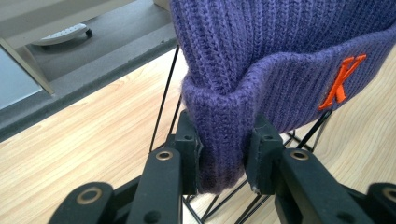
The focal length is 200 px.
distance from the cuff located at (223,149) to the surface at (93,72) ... 1472 mm
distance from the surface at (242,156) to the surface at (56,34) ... 1809 mm
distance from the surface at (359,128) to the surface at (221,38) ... 354 mm
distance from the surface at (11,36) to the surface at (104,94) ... 982 mm
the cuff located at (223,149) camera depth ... 79 mm
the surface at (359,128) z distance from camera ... 316 mm
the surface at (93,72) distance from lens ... 1342 mm
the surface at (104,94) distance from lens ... 400 mm
